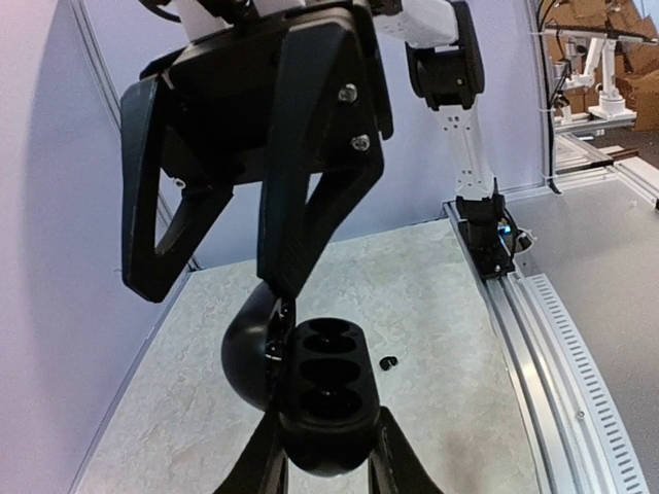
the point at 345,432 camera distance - 0.070 metres
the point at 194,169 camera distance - 0.135 metres
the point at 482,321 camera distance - 0.511 metres
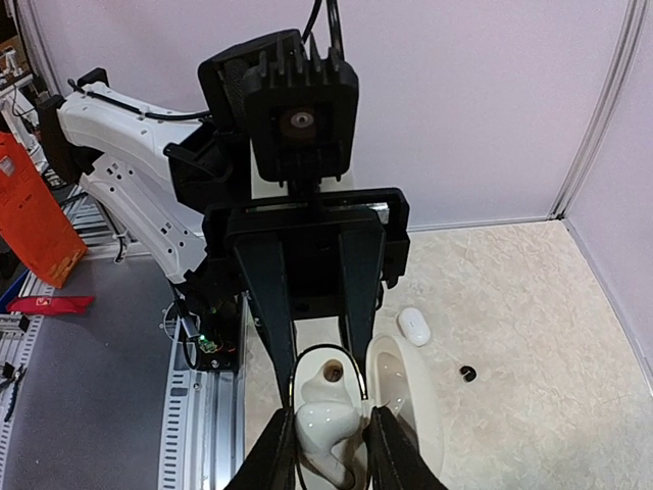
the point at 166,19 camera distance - 0.388 metres
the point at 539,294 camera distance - 0.568 metres
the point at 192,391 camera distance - 0.471 metres
